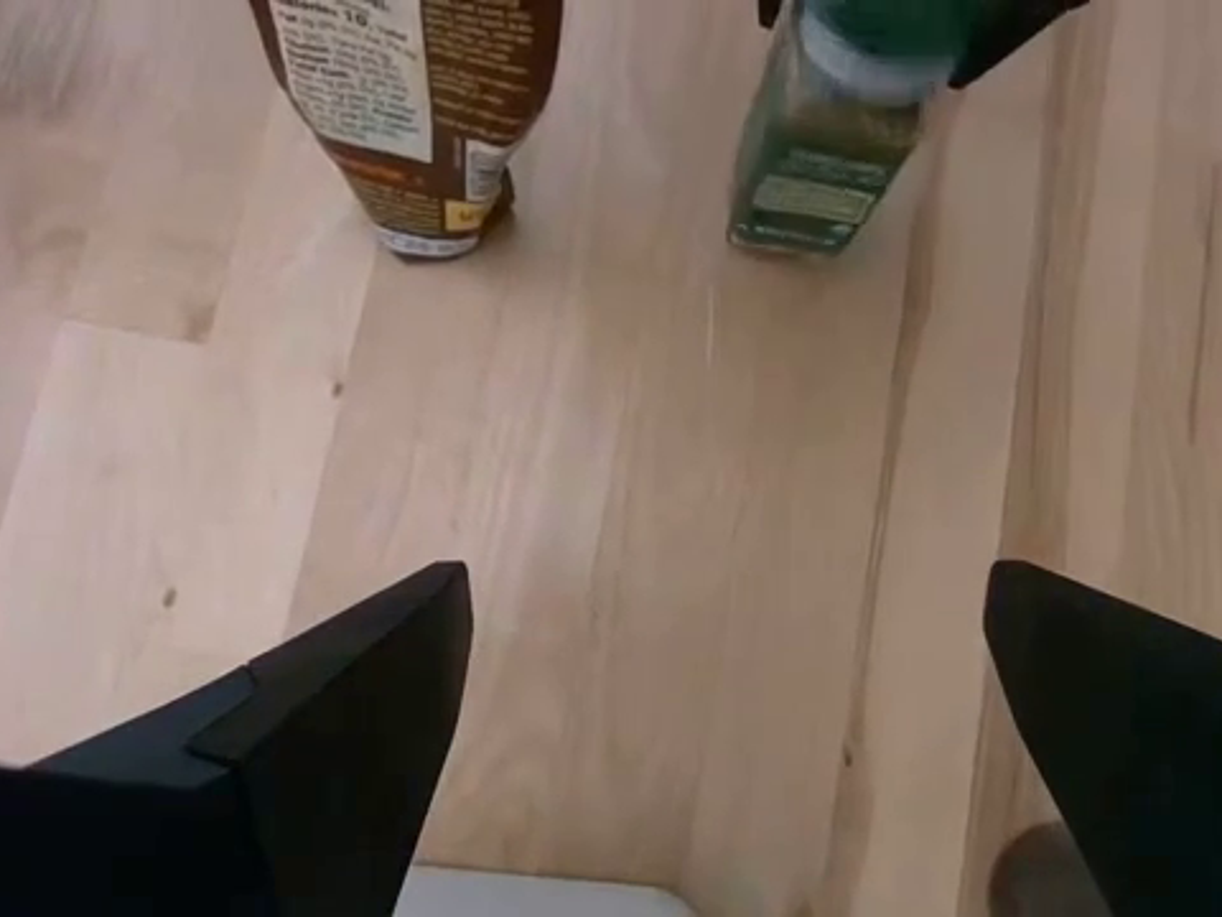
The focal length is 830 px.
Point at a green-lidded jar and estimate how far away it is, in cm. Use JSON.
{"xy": [864, 52], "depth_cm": 19.9}
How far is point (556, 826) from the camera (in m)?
0.262
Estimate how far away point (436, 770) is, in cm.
9.6
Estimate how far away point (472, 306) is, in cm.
28.3
